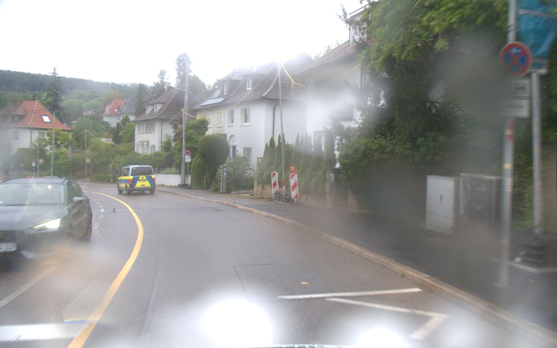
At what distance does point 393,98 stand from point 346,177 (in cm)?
284

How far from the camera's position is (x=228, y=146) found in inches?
1294

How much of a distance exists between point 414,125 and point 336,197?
3.70 m

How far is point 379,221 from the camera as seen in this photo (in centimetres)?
1443

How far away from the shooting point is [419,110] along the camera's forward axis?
45.3ft

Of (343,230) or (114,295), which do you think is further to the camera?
(343,230)

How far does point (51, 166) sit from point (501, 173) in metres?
73.5

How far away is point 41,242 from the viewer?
8.02m

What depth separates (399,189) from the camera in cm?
1430

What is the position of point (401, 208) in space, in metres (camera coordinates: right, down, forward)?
(3.64, 1.08, 14.36)

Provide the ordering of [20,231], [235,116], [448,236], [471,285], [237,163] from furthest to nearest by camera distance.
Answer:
[235,116]
[237,163]
[448,236]
[20,231]
[471,285]

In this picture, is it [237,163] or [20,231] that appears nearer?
[20,231]

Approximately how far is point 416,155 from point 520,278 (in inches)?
310

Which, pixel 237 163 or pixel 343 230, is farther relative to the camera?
pixel 237 163

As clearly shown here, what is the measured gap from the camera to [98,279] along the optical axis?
7720 mm

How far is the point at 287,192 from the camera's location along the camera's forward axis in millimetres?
20964

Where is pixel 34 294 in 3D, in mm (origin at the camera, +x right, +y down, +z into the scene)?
(-3502, 1657, 6608)

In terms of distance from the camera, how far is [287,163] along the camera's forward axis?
864 inches

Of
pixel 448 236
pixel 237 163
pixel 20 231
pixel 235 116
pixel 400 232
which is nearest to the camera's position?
pixel 20 231

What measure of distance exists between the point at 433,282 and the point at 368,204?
27.4 ft

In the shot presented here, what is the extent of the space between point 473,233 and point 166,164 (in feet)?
157

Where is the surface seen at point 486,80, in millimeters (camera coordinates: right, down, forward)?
(5676, -2423, 13102)

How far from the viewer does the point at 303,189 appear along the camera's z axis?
19.3 metres
